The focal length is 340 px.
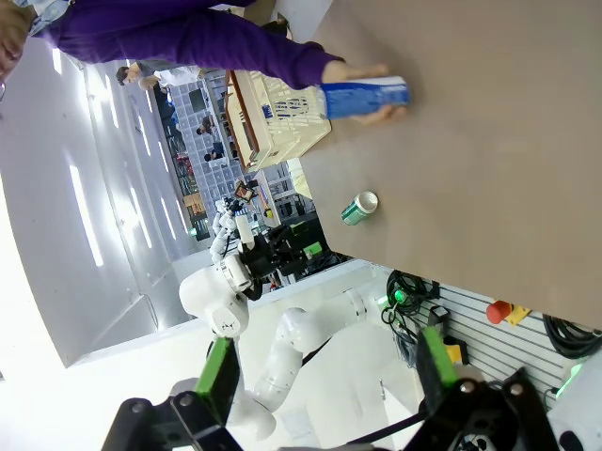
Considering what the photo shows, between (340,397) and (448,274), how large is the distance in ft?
5.900

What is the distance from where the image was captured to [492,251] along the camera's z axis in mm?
425

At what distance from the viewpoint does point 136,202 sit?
4485 mm

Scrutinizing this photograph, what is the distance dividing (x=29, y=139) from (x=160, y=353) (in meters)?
1.985

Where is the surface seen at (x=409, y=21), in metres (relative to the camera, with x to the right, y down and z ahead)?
(0.148, -0.302, 0.405)

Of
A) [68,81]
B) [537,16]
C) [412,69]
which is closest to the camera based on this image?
[537,16]

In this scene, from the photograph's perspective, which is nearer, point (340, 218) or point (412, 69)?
point (412, 69)

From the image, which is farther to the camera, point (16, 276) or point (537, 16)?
point (16, 276)

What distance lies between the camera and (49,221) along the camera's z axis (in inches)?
82.58

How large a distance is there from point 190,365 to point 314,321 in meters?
1.223

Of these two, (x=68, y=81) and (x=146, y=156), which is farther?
(x=146, y=156)

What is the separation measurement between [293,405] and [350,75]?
6.544 feet

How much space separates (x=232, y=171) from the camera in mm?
5455

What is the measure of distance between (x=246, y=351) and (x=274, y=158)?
1.321 m

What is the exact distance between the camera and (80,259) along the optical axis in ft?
8.044

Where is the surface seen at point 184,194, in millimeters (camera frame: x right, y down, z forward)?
(-2007, -649, 5412)

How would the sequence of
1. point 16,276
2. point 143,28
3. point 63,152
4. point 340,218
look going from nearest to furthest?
1. point 143,28
2. point 340,218
3. point 16,276
4. point 63,152

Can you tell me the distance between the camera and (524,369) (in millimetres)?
536

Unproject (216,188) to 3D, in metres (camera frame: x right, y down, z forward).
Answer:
(-1.448, -0.729, 5.411)

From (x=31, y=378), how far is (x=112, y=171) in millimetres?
2919

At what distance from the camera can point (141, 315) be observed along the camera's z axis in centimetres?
336.1

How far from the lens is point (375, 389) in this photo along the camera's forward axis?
2.102 metres

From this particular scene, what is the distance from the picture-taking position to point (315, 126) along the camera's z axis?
0.803m
